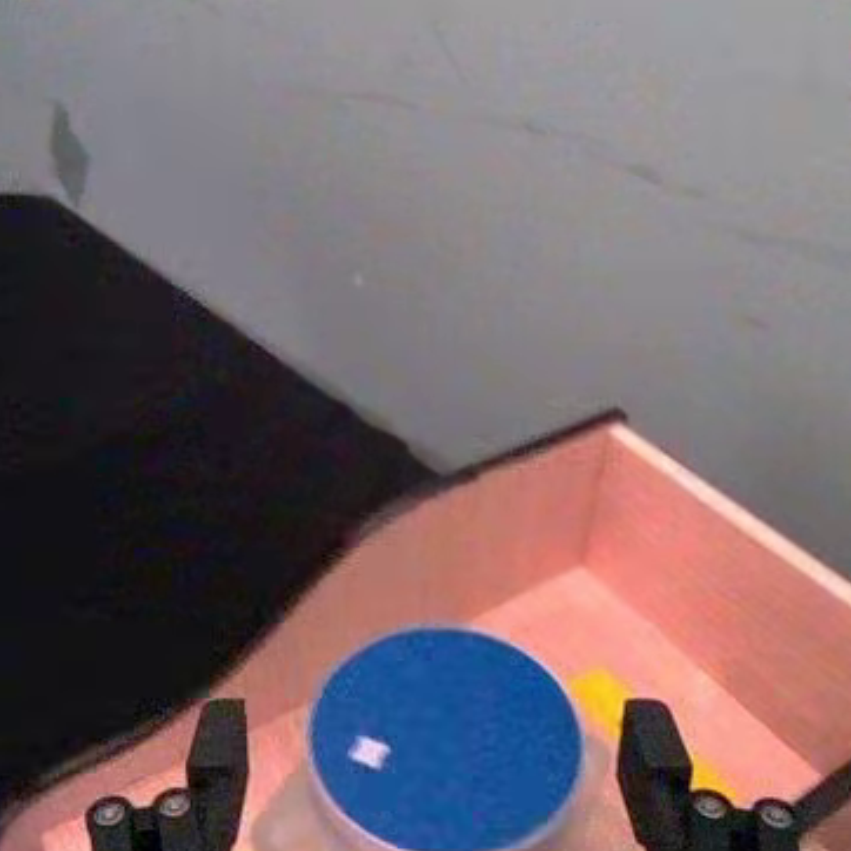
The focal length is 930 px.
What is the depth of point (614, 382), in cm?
35.5
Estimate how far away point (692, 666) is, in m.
0.260
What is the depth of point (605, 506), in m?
0.274
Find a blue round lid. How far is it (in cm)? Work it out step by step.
Pixel: (468, 715)
Opposite edges: (311, 745), (581, 745)
Span in pixels = 581 − 311 = 270 px
Real span ≈ 4.8 cm
Distance = focal length × real span ÷ span in pixels = 930 × 4.8 ÷ 270 = 16.5 cm
